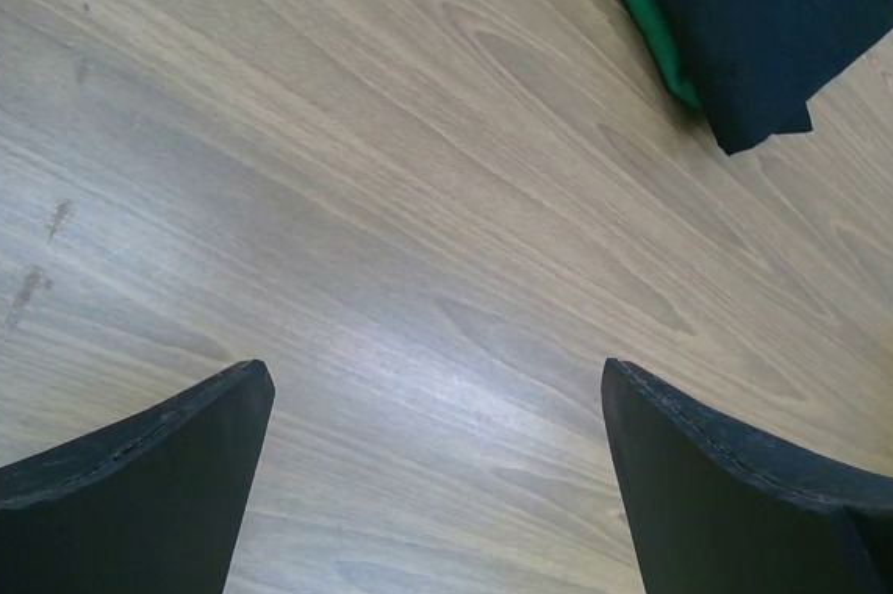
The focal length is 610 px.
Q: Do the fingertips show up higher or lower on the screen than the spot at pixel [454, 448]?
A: Higher
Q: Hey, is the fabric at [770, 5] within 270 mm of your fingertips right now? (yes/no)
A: No
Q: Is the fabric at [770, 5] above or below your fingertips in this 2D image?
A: Above
